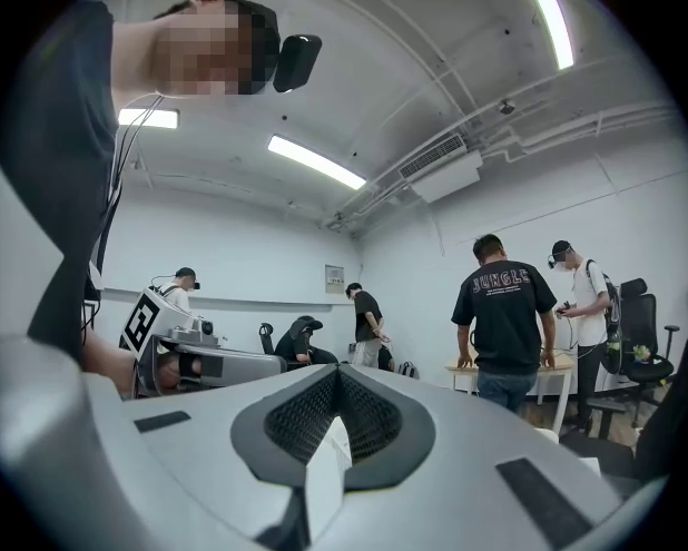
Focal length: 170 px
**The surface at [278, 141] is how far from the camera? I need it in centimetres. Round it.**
136 centimetres.

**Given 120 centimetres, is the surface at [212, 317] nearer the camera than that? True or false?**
False.

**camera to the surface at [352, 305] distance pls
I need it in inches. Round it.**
137 inches.

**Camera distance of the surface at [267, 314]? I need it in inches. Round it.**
97 inches.

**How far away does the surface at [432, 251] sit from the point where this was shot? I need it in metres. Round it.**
2.51 metres.

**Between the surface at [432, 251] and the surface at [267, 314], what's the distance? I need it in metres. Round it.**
2.80 metres.

